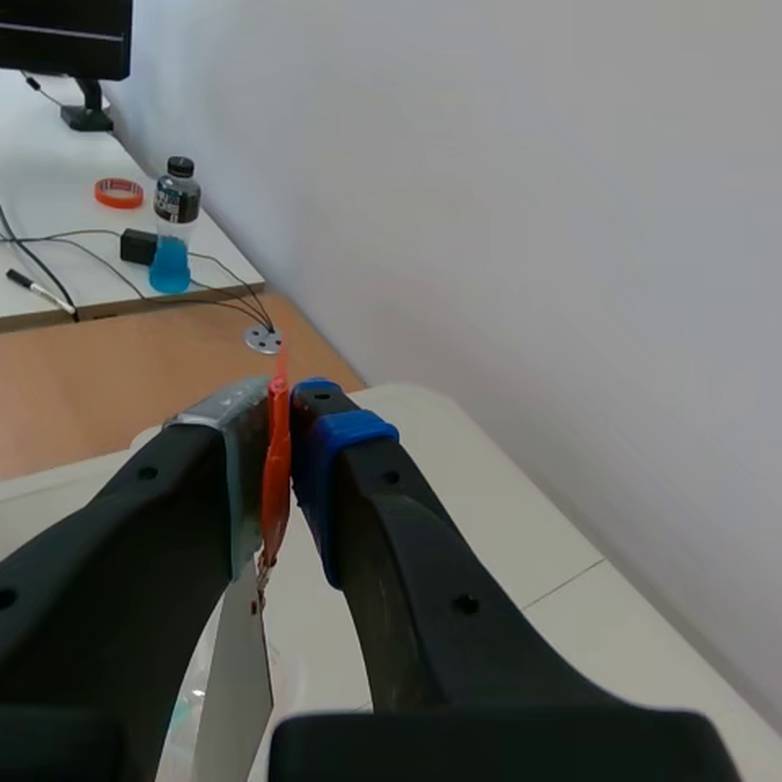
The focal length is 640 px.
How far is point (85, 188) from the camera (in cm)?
126.2
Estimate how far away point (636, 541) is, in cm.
70.7
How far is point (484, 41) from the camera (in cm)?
72.2
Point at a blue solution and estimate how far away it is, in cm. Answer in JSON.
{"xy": [168, 272], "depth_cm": 107.7}
